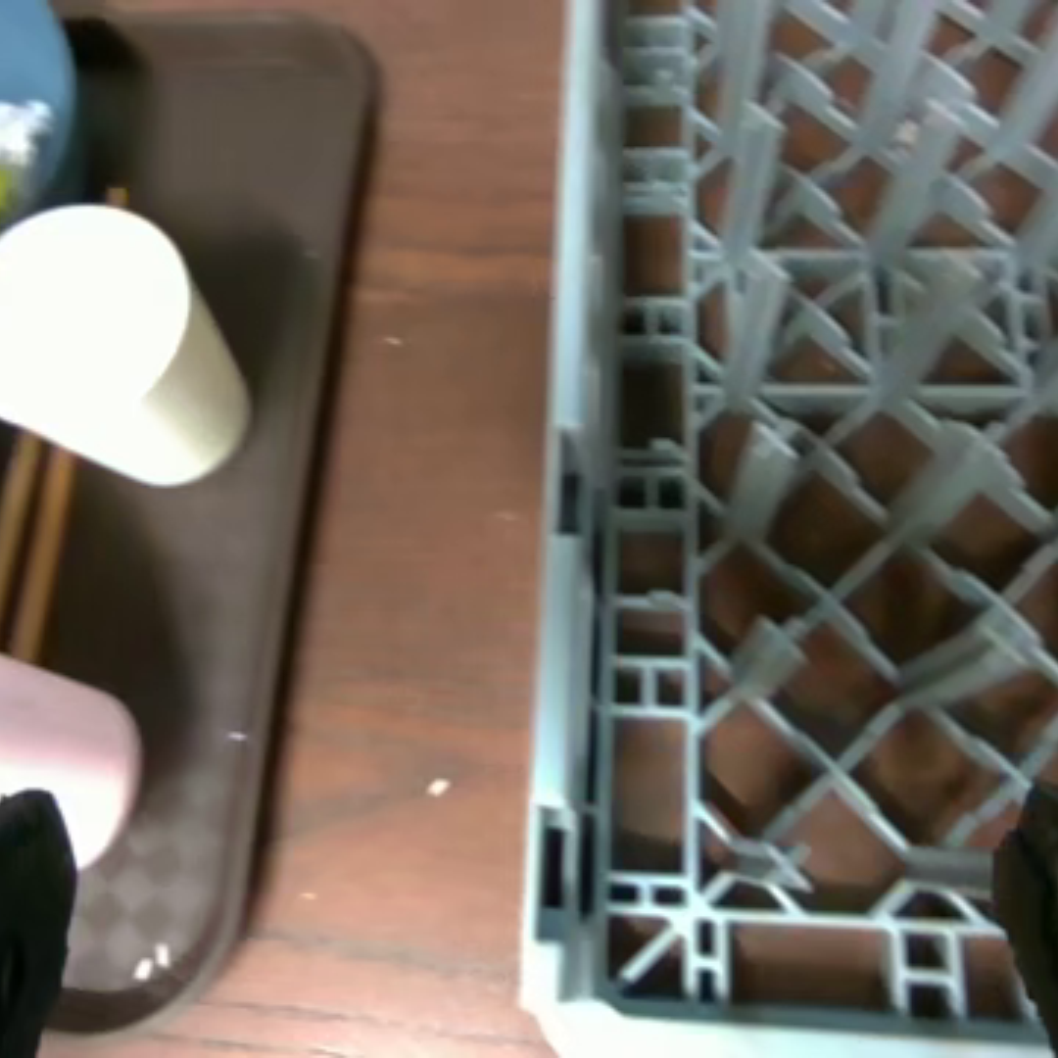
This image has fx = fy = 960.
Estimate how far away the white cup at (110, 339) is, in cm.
29.8
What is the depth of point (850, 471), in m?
0.316
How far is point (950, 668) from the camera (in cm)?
30.6
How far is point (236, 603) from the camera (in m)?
0.347
